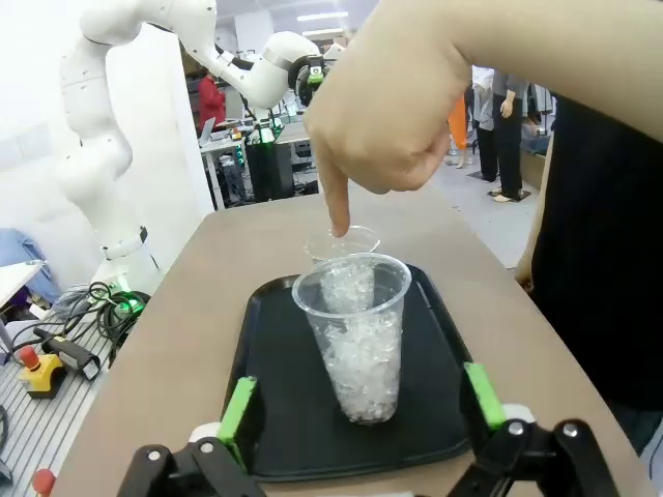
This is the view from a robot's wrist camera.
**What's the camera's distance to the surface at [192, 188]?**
Looks like 190.0 cm.

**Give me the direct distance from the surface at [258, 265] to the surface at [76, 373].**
Roughly 45.0 cm.

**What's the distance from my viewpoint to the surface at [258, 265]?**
About 64.4 cm.

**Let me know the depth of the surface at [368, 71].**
Approximately 16.7 cm.

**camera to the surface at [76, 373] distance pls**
Depth: 63.2 cm.

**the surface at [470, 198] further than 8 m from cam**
no

